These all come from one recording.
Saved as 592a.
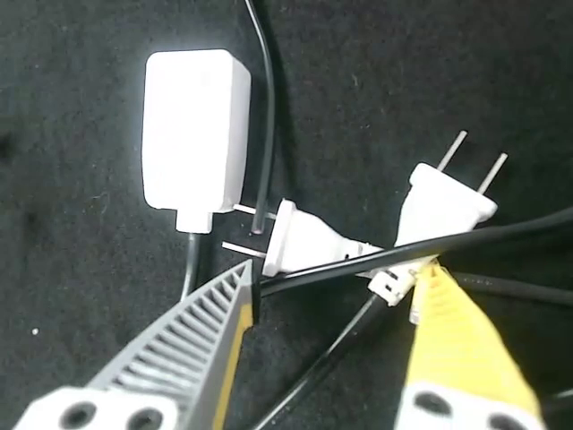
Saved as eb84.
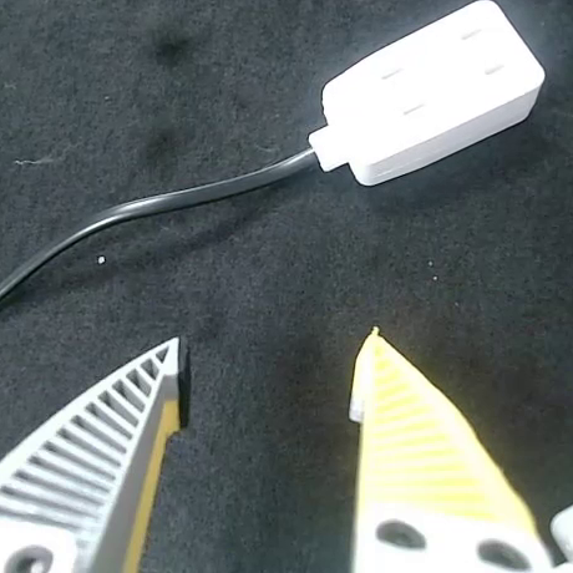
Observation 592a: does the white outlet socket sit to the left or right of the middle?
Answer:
Left.
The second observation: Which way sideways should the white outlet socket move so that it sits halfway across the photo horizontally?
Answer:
Left.
